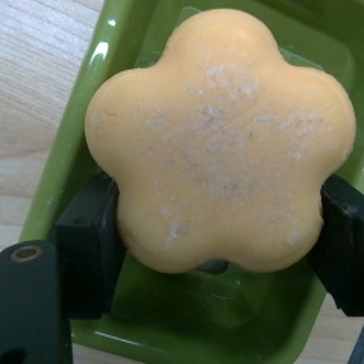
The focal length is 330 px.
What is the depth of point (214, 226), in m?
0.077
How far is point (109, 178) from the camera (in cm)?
8.8
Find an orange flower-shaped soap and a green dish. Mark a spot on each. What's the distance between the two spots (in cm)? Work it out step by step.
Orange flower-shaped soap: pixel (222, 137), depth ≈ 7.2 cm
Green dish: pixel (175, 314), depth ≈ 12.2 cm
Difference in the image plane ≈ 6.0 cm
Depth difference = 12.2 - 7.2 = 5.0 cm
Total distance = √(difference in the image plane² + depth difference²) = √(6.0² + 5.0²) = 7.8 cm
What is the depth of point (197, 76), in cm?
7.0
